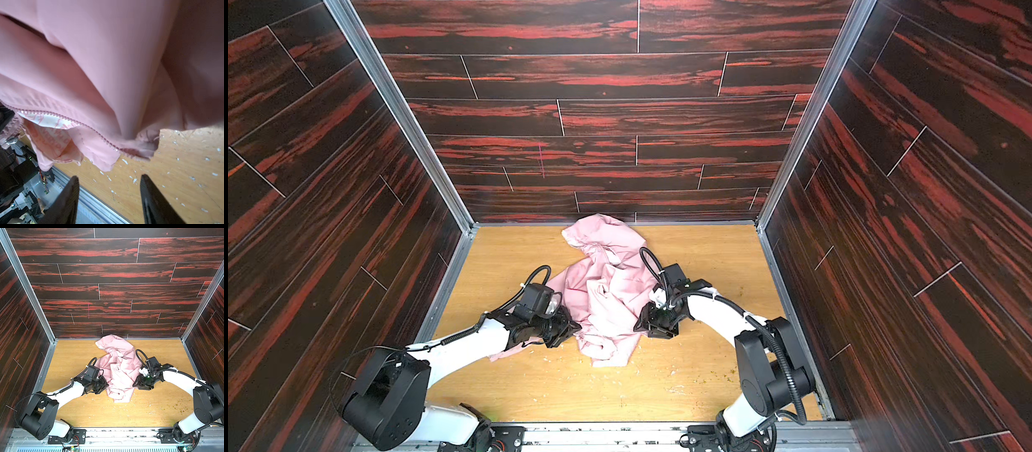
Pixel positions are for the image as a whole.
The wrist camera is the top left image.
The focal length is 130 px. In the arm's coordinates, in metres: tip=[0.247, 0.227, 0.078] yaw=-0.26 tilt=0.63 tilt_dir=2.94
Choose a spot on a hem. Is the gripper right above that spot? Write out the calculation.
Hem: pixel (100, 161)
Spot straight below the gripper: (142, 131)
Gap right in the image ≈ -0.042 m
Gap up in the image ≈ -0.048 m
Image right, in the arm's axes = (cos(yaw), sin(yaw)) = (cos(-0.26), sin(-0.26)) = (0.966, -0.257)
Image up, in the arm's axes = (-sin(yaw), cos(yaw)) = (0.257, 0.966)
Move = gap right × image right + gap up × image up = -0.042 × (0.966, -0.257) + (-0.048) × (0.257, 0.966) = (-0.053, -0.036) m
Target = tip + move = (0.247, 0.227) + (-0.053, -0.036) = (0.194, 0.191) m
Length of the move = √((-0.053)² + (-0.036)²) = 0.064 m
Lined up (within 0.02 m)? 0.064 ≥ 0.02, so no
